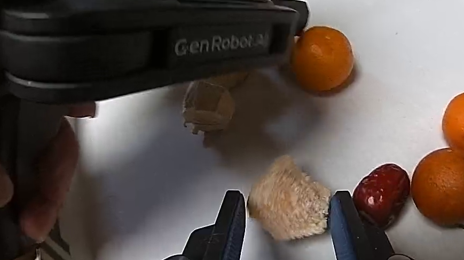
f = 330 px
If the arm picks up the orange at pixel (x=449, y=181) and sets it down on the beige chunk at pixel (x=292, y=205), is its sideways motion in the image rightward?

no

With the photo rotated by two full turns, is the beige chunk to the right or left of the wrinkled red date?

left

